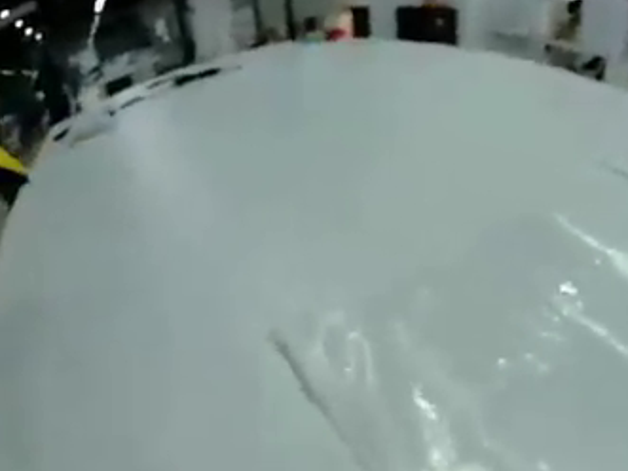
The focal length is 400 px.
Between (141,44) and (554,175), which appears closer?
(554,175)

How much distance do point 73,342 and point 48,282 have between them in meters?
0.106

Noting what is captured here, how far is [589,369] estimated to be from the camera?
14.7cm

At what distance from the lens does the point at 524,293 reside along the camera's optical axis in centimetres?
19.5

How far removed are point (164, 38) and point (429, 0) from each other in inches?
140.58

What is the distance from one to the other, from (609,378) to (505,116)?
40.5 centimetres

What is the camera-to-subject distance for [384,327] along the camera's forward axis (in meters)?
0.190

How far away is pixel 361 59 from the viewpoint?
909mm

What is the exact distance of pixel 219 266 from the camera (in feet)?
0.837

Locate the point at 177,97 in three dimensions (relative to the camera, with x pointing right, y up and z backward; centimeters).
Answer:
(-31.6, 32.5, -84.9)

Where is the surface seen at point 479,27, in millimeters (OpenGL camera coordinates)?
(925, 1364, -2127)

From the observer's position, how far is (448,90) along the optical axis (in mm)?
588

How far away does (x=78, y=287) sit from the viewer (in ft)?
0.887

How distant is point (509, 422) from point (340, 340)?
87 mm

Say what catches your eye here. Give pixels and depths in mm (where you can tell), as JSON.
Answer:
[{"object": "white table", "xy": [156, 323], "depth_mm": 220}, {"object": "clear resealable bag", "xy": [535, 361]}]

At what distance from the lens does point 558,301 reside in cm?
18.7

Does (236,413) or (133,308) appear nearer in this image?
(236,413)

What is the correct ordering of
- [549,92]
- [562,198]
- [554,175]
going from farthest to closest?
[549,92], [554,175], [562,198]
